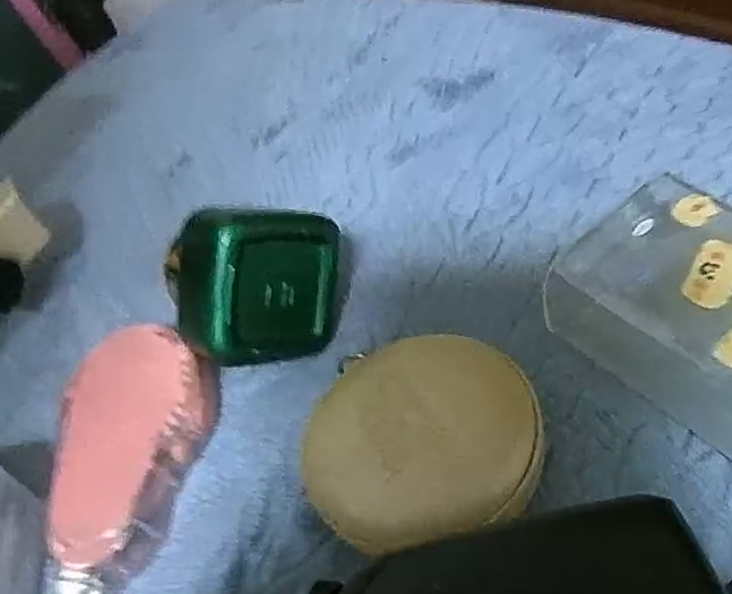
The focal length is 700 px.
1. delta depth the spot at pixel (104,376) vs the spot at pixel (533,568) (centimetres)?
9.8 centimeters.
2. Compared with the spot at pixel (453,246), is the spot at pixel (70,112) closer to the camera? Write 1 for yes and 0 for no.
0
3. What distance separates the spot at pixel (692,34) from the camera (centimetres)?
109.2 centimeters.
